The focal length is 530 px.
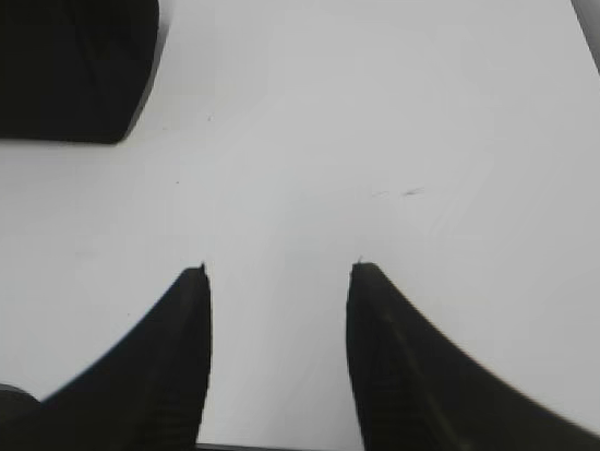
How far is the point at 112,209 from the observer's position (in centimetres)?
37.7

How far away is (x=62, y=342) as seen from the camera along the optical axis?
332mm

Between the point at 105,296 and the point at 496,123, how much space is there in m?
0.317

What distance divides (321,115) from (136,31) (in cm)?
15.6

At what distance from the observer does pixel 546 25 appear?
1.559 feet

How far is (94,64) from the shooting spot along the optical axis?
348mm

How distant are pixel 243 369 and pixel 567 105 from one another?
32.7 cm

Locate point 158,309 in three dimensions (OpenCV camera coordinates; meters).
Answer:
(-0.025, 0.015, 0.097)

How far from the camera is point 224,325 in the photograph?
0.340 metres

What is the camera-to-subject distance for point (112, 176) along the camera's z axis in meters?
0.389

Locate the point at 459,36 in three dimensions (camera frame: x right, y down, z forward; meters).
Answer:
(0.140, -0.166, 0.467)

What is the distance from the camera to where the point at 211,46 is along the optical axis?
1.496 ft

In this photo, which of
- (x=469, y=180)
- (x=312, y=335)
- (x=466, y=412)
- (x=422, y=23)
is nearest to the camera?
(x=466, y=412)

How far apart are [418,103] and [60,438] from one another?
1.338ft

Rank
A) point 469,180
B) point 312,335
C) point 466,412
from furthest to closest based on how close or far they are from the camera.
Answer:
point 469,180
point 312,335
point 466,412

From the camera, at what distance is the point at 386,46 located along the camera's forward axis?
460 mm

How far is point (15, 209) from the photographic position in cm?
37.4

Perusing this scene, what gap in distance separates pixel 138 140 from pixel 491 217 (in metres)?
0.267

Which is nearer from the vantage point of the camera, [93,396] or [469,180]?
[93,396]

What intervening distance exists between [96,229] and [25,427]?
1.063ft

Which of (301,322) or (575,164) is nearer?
(301,322)

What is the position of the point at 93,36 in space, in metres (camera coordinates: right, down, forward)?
(-0.135, -0.123, 0.343)

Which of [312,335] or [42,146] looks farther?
[42,146]
